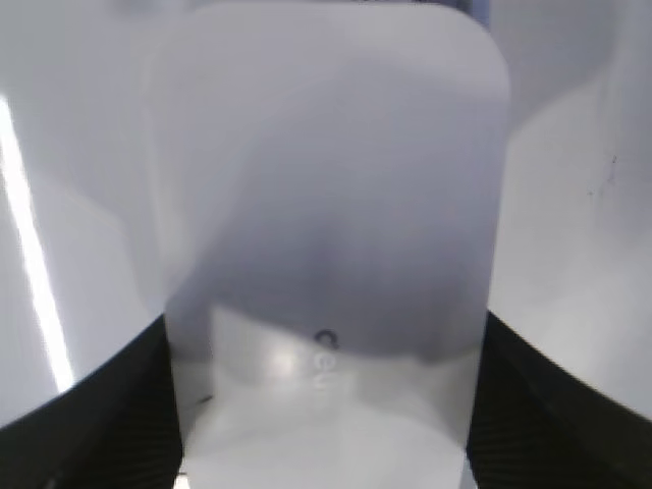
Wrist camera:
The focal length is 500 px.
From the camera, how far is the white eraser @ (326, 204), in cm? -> Close to 8.7 cm.
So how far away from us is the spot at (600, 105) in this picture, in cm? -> I'd estimate 15.2 cm.
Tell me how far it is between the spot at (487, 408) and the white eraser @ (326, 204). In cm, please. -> About 5.0 cm.
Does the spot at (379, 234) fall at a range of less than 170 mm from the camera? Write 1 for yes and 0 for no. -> 1
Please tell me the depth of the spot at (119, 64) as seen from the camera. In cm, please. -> I'd estimate 14.7 cm.
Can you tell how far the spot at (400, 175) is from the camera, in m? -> Its depth is about 0.086 m.
